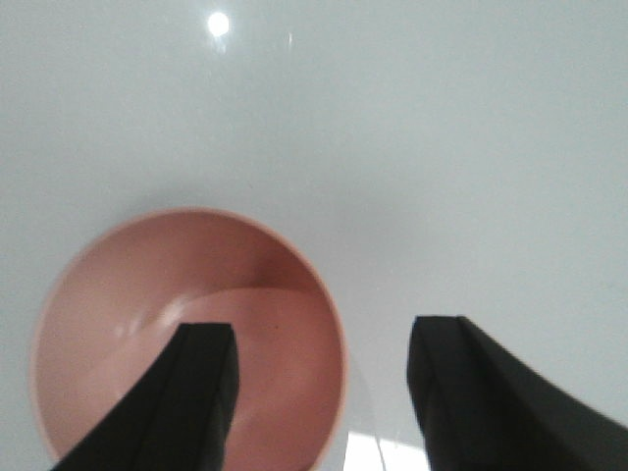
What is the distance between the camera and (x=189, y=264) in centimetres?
23.8

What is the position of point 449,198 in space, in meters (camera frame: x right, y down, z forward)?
(0.076, -0.014, 0.266)

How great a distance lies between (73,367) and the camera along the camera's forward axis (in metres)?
0.234

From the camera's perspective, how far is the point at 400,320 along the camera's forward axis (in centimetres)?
26.0

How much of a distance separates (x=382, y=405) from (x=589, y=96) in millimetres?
204

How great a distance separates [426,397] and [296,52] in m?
0.225

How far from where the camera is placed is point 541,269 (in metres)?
0.261

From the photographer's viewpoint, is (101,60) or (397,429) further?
(101,60)

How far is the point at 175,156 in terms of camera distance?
26.9 cm

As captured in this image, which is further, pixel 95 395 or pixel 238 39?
pixel 238 39

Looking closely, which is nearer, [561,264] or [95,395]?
[95,395]

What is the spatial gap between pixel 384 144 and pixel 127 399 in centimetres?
21.4

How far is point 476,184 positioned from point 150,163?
7.10 inches

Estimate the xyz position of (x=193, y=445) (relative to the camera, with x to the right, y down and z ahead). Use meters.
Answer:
(-0.018, 0.033, 0.073)

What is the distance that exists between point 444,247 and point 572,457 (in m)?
0.204

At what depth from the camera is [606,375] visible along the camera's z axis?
0.254 meters

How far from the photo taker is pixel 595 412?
0.073 meters

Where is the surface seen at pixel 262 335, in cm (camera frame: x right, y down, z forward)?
(-2.5, 5.7, 24.9)

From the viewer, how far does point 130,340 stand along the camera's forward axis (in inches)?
9.71

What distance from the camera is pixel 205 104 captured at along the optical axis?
27.3 centimetres
